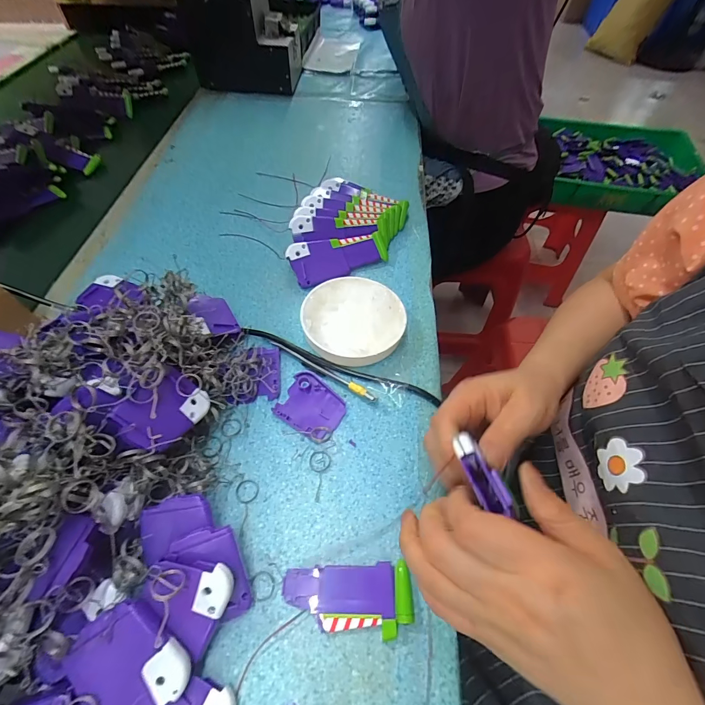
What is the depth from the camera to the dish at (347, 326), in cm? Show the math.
Edge pixels: (300, 321), (407, 321)
Actual size parallel to the image plane ≈ 11.4 cm
Size in pixels = 407 − 300 = 107 px
Focal length ≈ 350 px
Depth = focal length × actual size ÷ size in pixels = 350 × 11.4 ÷ 107 = 37.3 cm
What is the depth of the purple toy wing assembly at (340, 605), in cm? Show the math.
Edge pixels: (283, 597), (412, 587)
Actual size parallel to the image plane ≈ 9.1 cm
Size in pixels = √((412 − 283)² + (597 − 587)²) = 129 px
Depth = focal length × actual size ÷ size in pixels = 350 × 9.1 ÷ 129 = 24.7 cm
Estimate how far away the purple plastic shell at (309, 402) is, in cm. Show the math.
Edge pixels: (288, 390), (339, 425)
Actual size parallel to the image plane ≈ 5.8 cm
Size in pixels = √((339 − 288)² + (425 − 390)²) = 62 px
Depth = focal length × actual size ÷ size in pixels = 350 × 5.8 ÷ 62 = 32.7 cm
